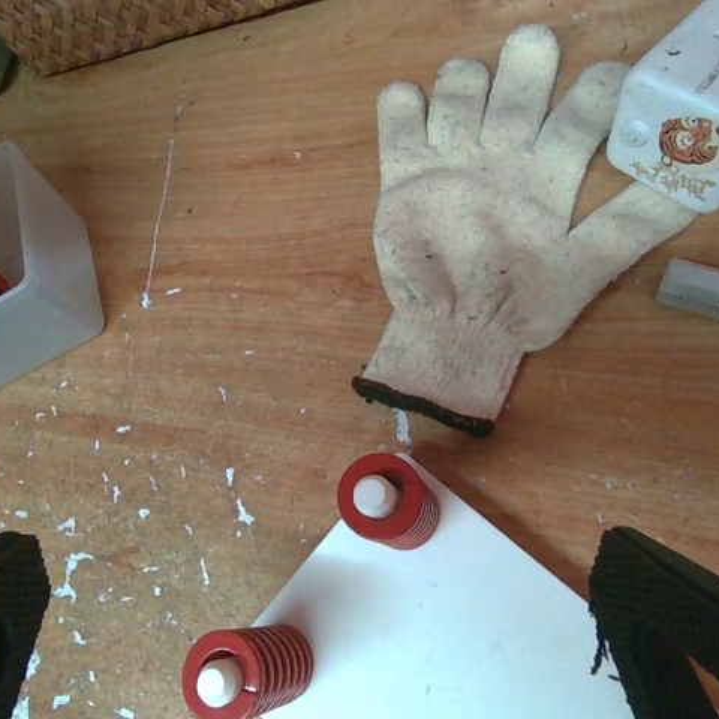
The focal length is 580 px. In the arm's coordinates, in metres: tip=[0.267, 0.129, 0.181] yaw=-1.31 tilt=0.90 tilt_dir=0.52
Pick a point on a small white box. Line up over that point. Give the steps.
Small white box: pixel (715, 96)
Spot straight below the gripper: (441, 581)
Offset right in the picture ~ 0.121 m
Offset up in the picture ~ 0.165 m
Picture right, in the arm's axes = (cos(yaw), sin(yaw)) = (cos(-1.31), sin(-1.31)) = (0.258, -0.966)
Picture up, in the arm's axes = (-sin(yaw), cos(yaw)) = (0.966, 0.258)
Move = offset right * picture right + offset up * picture up = 0.121 * (0.258, -0.966) + 0.165 * (0.966, 0.258) = (0.191, -0.074) m
New position = tip + move = (0.267, 0.129) + (0.191, -0.074) = (0.458, 0.055) m
Length of the move = sqrt(0.191**2 + (-0.074)**2) = 0.205 m
Lined up before the move (within 0.02 m)? 0.205 >= 0.02, so no
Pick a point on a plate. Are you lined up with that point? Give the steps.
Plate: pixel (468, 629)
Spot straight below the gripper: (441, 581)
Offset right in the picture ~ 0.009 m
Offset up in the picture ~ -0.018 m
Picture right, in the arm's axes = (cos(yaw), sin(yaw)) = (cos(-1.31), sin(-1.31)) = (0.258, -0.966)
Picture up, in the arm's axes = (-sin(yaw), cos(yaw)) = (0.966, 0.258)
Move = offset right * picture right + offset up * picture up = 0.009 * (0.258, -0.966) + (-0.018) * (0.966, 0.258) = (-0.015, -0.013) m
New position = tip + move = (0.267, 0.129) + (-0.015, -0.013) = (0.252, 0.116) m
Length of the move = sqrt((-0.015)**2 + (-0.013)**2) = 0.01985 m
Lined up (within 0.02 m)? 0.01985 < 0.02, so yes
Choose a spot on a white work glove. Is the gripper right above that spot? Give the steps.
White work glove: pixel (481, 255)
Spot straight below the gripper: (441, 581)
Offset right in the picture ~ 0.030 m
Offset up in the picture ~ 0.146 m
Picture right, in the arm's axes = (cos(yaw), sin(yaw)) = (cos(-1.31), sin(-1.31)) = (0.258, -0.966)
Picture up, in the arm's axes = (-sin(yaw), cos(yaw)) = (0.966, 0.258)
Move = offset right * picture right + offset up * picture up = 0.030 * (0.258, -0.966) + 0.146 * (0.966, 0.258) = (0.149, 0.009) m
New position = tip + move = (0.267, 0.129) + (0.149, 0.009) = (0.416, 0.138) m
Length of the move = sqrt(0.149**2 + 0.009**2) = 0.149 m
Lined up (within 0.02 m)? 0.149 >= 0.02, so no
